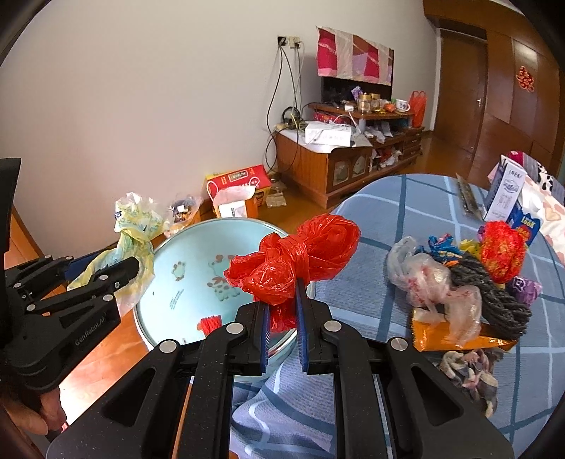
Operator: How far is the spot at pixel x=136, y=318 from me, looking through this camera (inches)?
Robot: Roughly 7.6 in from the viewpoint.
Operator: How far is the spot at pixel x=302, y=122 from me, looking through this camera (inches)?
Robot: Roughly 49.6 in from the viewpoint.
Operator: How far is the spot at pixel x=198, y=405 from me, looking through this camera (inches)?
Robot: Roughly 1.6 in from the viewpoint.
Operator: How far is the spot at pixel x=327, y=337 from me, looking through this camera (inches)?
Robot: Roughly 2.8 in from the viewpoint.
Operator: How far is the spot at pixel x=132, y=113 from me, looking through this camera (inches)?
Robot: Roughly 31.7 in from the viewpoint.
